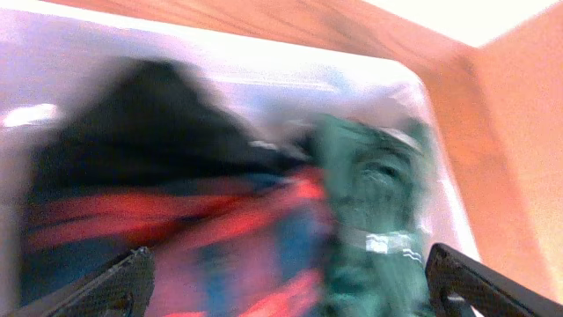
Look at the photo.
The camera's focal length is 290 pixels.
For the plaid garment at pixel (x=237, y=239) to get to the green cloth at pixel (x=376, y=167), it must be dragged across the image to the right.
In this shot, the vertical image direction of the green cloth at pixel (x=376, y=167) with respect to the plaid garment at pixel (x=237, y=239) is up.
